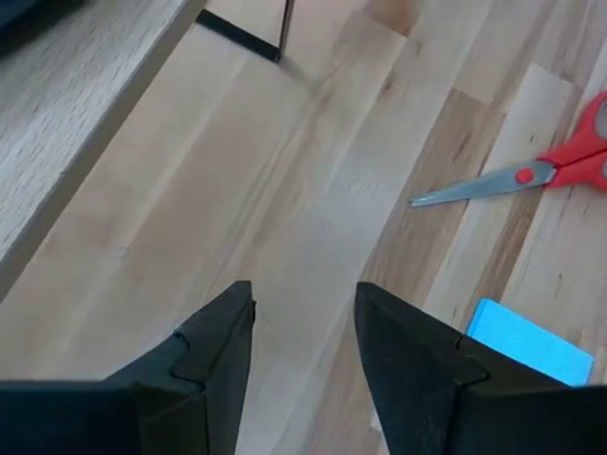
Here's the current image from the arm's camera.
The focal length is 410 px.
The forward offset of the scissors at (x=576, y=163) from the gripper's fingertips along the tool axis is 18.1 centimeters.
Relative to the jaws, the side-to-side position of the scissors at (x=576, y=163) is 19.6 centimeters right.
